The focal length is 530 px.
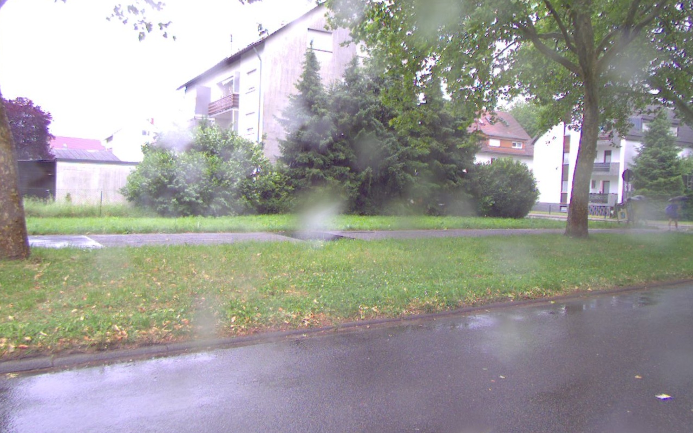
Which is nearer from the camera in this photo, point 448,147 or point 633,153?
point 448,147

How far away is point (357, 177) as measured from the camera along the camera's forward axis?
30.4 m

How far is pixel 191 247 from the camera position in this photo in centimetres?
1003

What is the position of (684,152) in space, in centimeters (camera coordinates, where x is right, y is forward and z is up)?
(3021, 5142, 557)

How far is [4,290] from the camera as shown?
599 centimetres

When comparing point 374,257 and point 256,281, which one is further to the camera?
point 374,257

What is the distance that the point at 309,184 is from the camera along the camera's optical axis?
2981cm

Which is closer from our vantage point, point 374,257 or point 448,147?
point 374,257

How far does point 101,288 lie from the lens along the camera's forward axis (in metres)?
6.35

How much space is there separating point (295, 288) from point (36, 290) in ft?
10.5

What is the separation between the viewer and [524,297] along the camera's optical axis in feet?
27.6

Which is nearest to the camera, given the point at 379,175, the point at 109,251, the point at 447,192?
the point at 109,251

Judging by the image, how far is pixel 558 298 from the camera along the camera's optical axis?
874 cm

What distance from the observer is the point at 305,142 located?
30.2m

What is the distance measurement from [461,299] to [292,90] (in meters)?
28.8

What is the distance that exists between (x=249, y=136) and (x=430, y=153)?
11885mm

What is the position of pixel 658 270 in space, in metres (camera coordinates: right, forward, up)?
(6.11, 11.30, -1.02)

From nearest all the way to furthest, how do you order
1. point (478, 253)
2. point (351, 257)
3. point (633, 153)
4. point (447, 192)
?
point (351, 257) < point (478, 253) < point (447, 192) < point (633, 153)

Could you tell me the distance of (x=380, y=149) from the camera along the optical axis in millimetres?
30890

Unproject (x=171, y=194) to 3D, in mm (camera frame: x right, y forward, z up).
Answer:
(-7912, 23427, 983)

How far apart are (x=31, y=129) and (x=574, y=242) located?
152 ft

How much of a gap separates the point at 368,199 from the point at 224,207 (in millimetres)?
9791

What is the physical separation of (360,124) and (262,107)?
7.30 m
